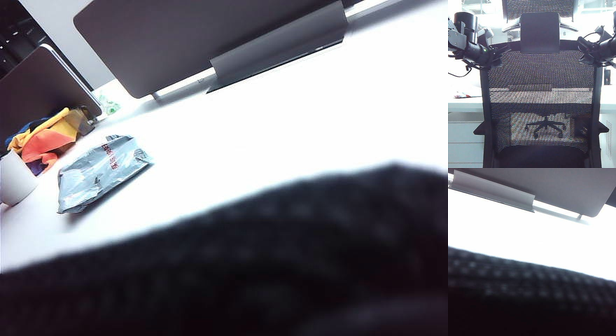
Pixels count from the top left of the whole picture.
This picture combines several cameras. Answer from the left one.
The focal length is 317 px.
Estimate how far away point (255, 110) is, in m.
0.623
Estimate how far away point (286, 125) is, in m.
0.515
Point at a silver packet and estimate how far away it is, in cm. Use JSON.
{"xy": [98, 172], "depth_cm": 70.0}
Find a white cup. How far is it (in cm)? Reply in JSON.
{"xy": [13, 179], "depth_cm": 101.6}
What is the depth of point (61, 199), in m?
0.676
